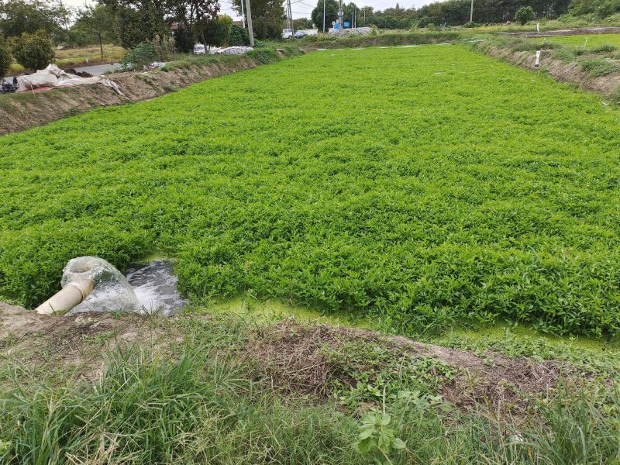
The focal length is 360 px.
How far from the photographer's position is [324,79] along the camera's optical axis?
561 inches

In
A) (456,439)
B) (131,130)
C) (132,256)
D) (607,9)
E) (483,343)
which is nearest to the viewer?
(456,439)

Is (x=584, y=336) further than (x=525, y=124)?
No

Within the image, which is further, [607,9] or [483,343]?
[607,9]

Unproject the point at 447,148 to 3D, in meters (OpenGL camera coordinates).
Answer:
(2.51, 1.53, -6.57)

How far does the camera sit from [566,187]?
4.96 metres

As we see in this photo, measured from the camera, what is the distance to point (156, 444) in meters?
1.81

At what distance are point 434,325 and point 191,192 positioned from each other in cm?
404

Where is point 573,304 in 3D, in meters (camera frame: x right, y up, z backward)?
(2.28, -0.62, -3.12)

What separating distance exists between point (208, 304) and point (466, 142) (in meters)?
5.70

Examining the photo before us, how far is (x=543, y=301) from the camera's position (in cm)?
320

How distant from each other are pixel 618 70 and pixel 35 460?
43.5ft

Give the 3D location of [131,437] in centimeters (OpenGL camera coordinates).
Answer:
(-89, -102, -179)

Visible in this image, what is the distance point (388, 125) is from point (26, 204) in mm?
6874

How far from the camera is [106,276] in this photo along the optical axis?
3.72 metres

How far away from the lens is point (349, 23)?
60.3 metres

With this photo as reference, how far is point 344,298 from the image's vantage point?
353 cm

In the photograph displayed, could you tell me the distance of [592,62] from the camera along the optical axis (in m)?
10.5

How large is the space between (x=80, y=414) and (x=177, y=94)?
522 inches

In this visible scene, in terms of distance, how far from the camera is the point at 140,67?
16.8 m

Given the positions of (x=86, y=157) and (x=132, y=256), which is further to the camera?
(x=86, y=157)

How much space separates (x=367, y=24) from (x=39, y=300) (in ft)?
251

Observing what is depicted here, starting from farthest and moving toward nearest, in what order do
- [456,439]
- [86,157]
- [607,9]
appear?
[607,9], [86,157], [456,439]
